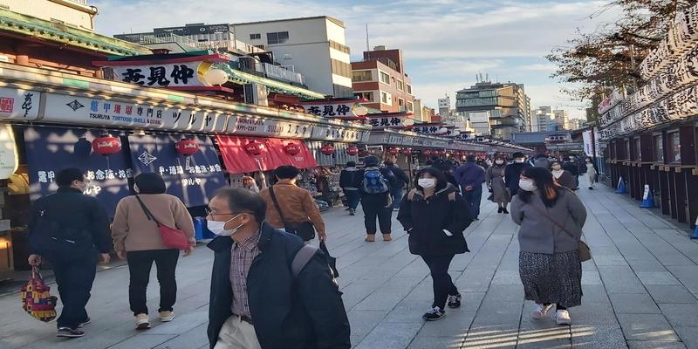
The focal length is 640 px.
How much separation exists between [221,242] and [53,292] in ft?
23.0

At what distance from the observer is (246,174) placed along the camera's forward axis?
17.8 metres

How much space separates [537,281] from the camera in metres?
6.04

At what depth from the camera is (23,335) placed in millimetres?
6629

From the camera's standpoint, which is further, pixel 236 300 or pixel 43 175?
pixel 43 175

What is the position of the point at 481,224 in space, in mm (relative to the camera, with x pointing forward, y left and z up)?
(15273, -3150, -1195)

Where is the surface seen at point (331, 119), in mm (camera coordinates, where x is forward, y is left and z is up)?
(23250, 617, 1978)

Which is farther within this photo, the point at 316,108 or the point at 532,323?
the point at 316,108

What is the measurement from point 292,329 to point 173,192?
1055 cm

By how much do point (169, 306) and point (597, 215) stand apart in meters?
12.5

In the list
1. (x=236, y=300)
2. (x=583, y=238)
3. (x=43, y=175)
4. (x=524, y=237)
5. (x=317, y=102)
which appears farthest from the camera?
(x=317, y=102)

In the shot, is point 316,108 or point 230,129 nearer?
point 230,129

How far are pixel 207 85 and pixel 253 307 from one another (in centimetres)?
975

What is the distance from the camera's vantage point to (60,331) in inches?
249

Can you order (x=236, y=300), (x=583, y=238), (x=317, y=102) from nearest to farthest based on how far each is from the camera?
(x=236, y=300) < (x=583, y=238) < (x=317, y=102)

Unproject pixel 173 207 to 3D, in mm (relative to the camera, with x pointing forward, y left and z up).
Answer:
(6703, 1839, -342)

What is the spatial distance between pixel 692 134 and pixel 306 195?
839cm

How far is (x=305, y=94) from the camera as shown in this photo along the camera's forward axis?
75.4 feet

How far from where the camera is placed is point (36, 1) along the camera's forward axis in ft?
56.3

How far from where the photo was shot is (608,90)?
3281cm

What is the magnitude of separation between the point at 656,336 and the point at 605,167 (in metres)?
33.9

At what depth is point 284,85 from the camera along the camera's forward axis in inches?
890

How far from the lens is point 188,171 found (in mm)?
13695
